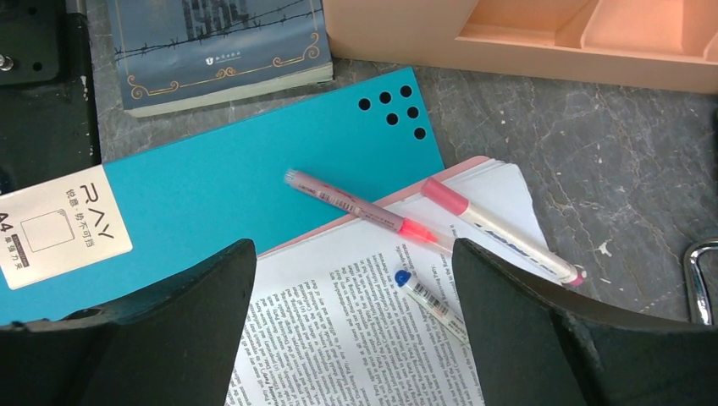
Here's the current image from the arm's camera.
What is the depth value of the teal folder, in centimetres? Round it. Digits only.
Answer: 24
How far must the arm move sideways so the gripper is aligned with the teal folder, in centimetres? Round it. Digits only. Positive means right.
Answer: -10
what sideways move puts the gripper in line with the fanned book at 207,52, in centimetres? Round it. Digits only. Use signs: + is right.
Answer: -10
From where this photo was taken, how far away is the fanned book at 207,52, in centimetres? Round it. Digits only.
Answer: 25
